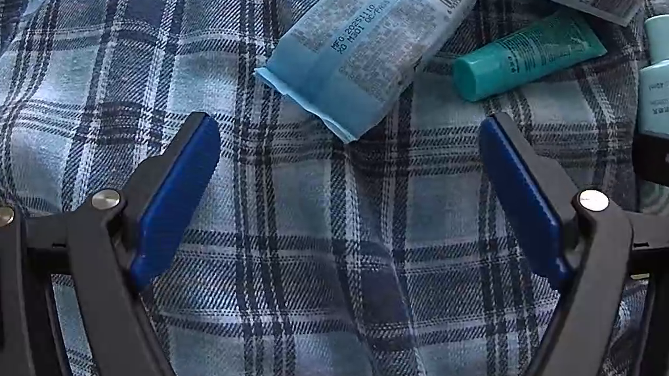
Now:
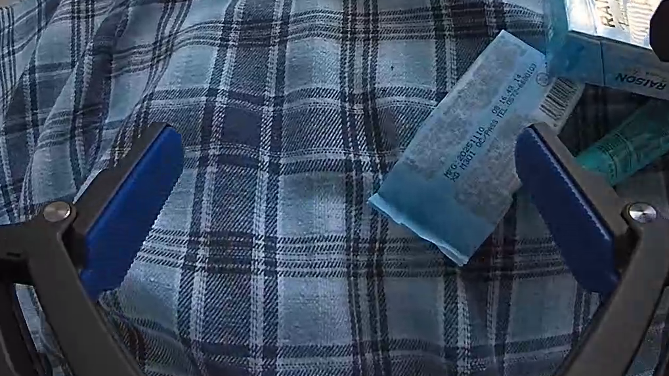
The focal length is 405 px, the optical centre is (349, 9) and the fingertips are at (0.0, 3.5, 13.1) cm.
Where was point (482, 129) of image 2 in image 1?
[373, 7]
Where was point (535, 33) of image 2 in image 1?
out of view
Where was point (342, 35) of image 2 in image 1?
out of view
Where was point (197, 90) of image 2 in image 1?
out of view
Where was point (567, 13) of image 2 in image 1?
out of view
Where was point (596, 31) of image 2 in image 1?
out of view
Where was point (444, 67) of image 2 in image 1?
out of view
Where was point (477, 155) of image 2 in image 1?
[366, 30]
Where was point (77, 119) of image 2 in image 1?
out of view
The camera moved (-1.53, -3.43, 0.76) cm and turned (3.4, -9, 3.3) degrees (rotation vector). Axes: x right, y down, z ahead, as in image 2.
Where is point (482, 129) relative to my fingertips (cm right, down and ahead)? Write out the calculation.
Match in image 1: (373, 7)
Lens distortion: too large to triangulate
Depth ≈ 12.7 cm
Right of the camera ≈ 4.5 cm
Down from the camera ≈ 4.1 cm
Offset = (right, down, depth) - fingertips = (4.5, 4.1, 12.7) - (0.0, 3.5, 13.1) = (4.5, 0.6, -0.4) cm
Between the fingers? maybe
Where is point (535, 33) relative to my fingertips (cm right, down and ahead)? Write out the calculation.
Match in image 1: out of view, so can't triangulate
Depth ≈ 16.1 cm
Right of the camera ≈ 8.0 cm
Down from the camera ≈ 1.0 cm
Offset = (right, down, depth) - fingertips = (8.0, 1.0, 16.1) - (0.0, 3.5, 13.1) = (8.0, -2.5, 3.0) cm
Between the fingers? no
